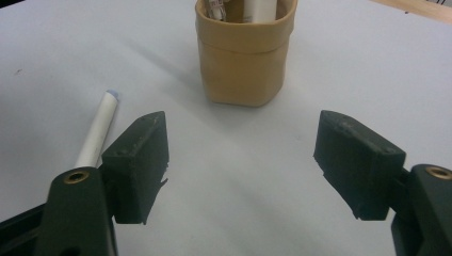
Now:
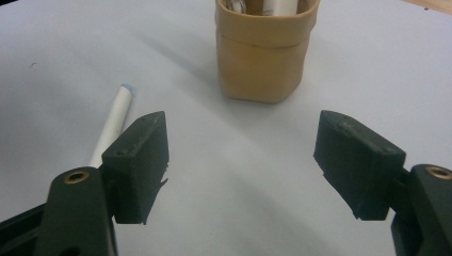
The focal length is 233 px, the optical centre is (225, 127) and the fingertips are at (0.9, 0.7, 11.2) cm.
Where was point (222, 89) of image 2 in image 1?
[206, 93]
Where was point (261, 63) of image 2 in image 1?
[242, 68]
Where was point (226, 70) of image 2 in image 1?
[209, 76]
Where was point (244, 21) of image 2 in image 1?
[223, 29]
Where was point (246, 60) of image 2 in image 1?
[227, 66]
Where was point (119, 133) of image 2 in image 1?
[107, 137]
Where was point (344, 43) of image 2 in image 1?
[327, 45]
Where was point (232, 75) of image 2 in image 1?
[215, 80]
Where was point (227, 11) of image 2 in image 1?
[207, 19]
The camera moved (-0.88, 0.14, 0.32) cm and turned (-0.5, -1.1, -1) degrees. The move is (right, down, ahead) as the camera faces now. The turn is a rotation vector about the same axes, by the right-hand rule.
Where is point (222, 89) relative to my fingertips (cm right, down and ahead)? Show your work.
Match in image 1: (206, 93)
Lens distortion: small
Without the rotation = (206, 93) rotated by (0.5, 1.1, 1) degrees = (211, 91)
Shift in x = 211 − 222 = -11 px
Pixels from centre = 211 − 225 = -14 px
Depth = (focal length × move right − pixels from centre × move ahead) / shift = (233 × (-0.88) − (-14) × 0.32) / (-11) = (-205.04 − (-4.48)) / (-11) = -200.56 / (-11) = 18.2 cm
Right of the camera = (x − centre x) × depth / focal length = (222 − 225) × 18.2 / 233 = -0.2 cm
Down from the camera = (y − centre y) × depth / focal length = (89 − 127) × 18.2 / 233 = -3.0 cm
From the fingertips = (right, down, depth) − fingertips = (-0.2, -3.0, 18.2) − (0.9, 0.7, 11.2) = (-1.1, -3.7, 7.0) cm
If I closed now, would that point be between the fingertips? no
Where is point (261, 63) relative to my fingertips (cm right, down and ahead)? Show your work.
Match in image 1: (242, 68)
Lens distortion: small
Without the rotation = (242, 68) rotated by (0.5, 1.1, 1) degrees = (248, 66)
Shift in x = 248 − 261 = -13 px
Pixels from centre = 248 − 225 = 23 px
Depth = (focal length × move right − pixels from centre × move ahead) / shift = (233 × (-0.88) − 23 × 0.32) / (-13) = (-205.04 − 7.36) / (-13) = -212.4 / (-13) = 16.3 cm
Right of the camera = (x − centre x) × depth / focal length = (261 − 225) × 16.3 / 233 = 2.5 cm
Down from the camera = (y − centre y) × depth / focal length = (63 − 127) × 16.3 / 233 = -4.5 cm
From the fingertips = (right, down, depth) − fingertips = (2.5, -4.5, 16.3) − (0.9, 0.7, 11.2) = (1.6, -5.2, 5.1) cm
If I closed now, would that point be between the fingertips? no
